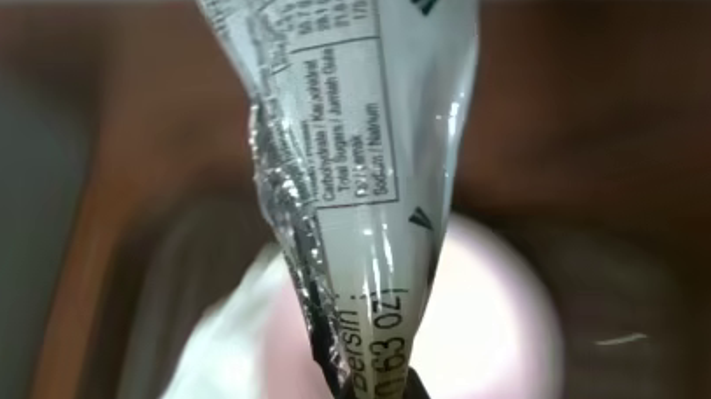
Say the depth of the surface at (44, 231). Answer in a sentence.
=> The depth is 0.313 m.
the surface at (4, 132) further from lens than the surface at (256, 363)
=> yep
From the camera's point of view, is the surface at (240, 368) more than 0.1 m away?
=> yep
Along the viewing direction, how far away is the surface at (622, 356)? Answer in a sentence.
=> Its depth is about 0.257 m.
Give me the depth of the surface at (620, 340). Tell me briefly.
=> About 0.259 m.
